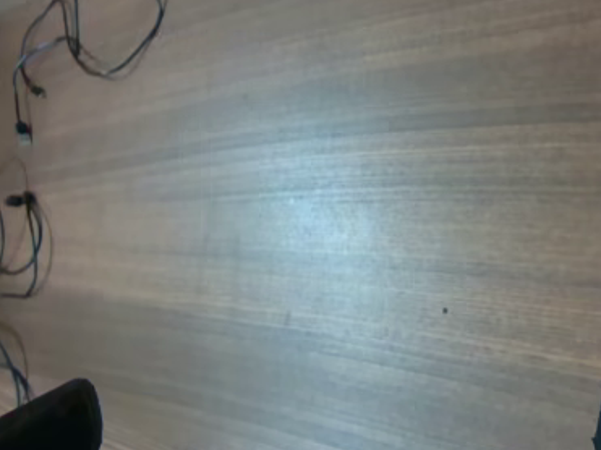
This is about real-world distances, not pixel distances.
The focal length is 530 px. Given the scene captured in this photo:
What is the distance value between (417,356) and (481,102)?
0.178m

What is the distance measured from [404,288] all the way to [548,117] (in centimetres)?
14.8

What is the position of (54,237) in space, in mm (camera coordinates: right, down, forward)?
(-280, 14, 636)

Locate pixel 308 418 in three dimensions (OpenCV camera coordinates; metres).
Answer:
(0.007, 0.144, 0.395)

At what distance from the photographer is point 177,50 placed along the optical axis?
1.809ft

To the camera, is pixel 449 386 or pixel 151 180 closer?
pixel 449 386

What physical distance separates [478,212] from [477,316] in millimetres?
68

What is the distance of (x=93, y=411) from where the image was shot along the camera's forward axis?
0.098 meters

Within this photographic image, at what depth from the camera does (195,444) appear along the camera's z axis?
18.07 inches

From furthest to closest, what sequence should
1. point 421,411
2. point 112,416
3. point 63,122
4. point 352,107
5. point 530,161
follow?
point 63,122, point 112,416, point 352,107, point 421,411, point 530,161

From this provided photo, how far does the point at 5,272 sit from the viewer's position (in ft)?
2.259

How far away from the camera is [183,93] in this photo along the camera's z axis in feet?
1.755

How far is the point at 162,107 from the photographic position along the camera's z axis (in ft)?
1.808

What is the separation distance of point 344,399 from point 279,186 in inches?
6.96

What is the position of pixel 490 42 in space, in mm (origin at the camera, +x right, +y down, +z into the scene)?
(131, -126, 348)

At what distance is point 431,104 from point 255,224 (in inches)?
7.04

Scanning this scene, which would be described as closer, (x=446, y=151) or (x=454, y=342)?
(x=454, y=342)

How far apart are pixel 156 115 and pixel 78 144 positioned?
0.135 metres

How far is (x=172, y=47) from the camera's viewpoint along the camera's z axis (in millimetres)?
556

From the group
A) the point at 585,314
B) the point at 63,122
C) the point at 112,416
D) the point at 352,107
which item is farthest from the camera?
the point at 63,122

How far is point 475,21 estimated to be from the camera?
357 mm

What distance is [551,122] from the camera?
0.316 meters

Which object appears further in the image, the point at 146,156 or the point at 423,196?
the point at 146,156
